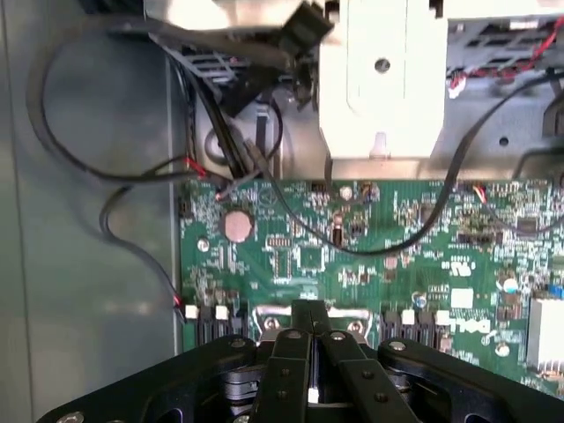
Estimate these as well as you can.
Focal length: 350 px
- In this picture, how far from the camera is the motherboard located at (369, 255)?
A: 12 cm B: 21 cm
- B
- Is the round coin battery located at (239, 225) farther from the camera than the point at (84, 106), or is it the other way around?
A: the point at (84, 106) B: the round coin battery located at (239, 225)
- B
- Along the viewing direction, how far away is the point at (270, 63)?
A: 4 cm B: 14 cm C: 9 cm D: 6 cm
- B
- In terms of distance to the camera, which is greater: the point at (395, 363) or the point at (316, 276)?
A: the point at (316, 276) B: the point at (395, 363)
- A
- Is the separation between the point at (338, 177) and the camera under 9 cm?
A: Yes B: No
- B
